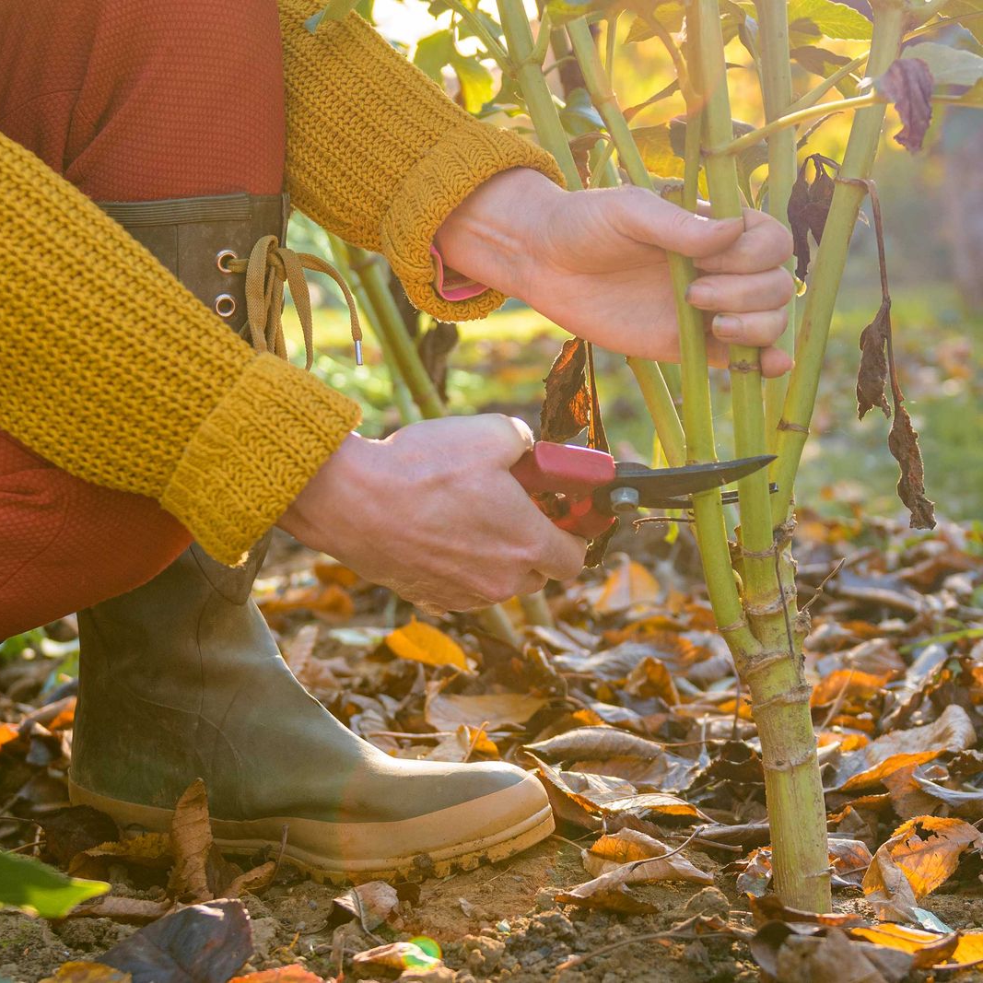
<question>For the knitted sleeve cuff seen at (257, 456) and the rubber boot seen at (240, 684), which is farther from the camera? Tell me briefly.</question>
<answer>The rubber boot.</answer>
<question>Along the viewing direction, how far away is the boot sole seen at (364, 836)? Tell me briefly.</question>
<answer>It's roughly 107.5 centimeters from the lens.</answer>
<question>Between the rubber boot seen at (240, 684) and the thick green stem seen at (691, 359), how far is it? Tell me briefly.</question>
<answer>About 39.9 centimeters apart.</answer>
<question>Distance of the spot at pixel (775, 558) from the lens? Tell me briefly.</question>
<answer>I'd estimate 92.5 centimeters.</answer>
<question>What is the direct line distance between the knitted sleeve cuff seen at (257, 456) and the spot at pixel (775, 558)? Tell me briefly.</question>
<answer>Somewhere around 28.1 centimeters.</answer>
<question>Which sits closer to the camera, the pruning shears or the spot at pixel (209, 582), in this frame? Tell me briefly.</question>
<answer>Looks like the pruning shears.</answer>
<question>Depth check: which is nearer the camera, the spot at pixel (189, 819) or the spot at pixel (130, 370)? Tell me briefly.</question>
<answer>It looks like the spot at pixel (130, 370) is nearer.</answer>
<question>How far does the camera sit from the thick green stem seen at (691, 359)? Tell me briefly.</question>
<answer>91.5 centimeters from the camera.</answer>
